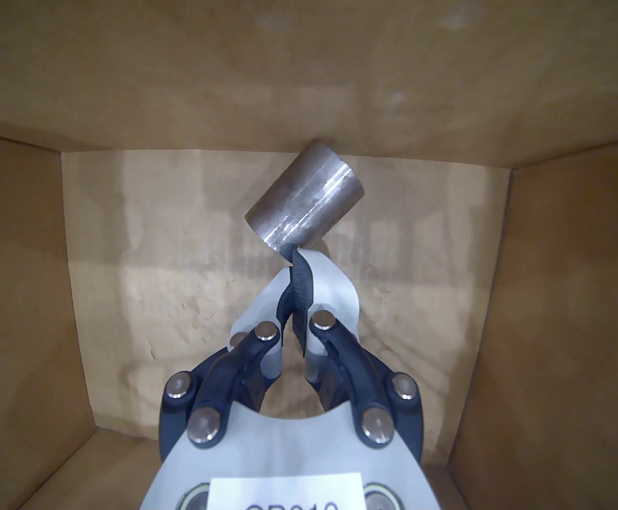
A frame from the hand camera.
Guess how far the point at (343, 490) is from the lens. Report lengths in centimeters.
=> About 5.2 cm.
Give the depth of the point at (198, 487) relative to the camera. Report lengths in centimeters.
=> About 5.6 cm.
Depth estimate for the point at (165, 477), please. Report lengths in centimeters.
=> About 5.7 cm.
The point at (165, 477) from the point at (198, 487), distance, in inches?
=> About 0.4 in.
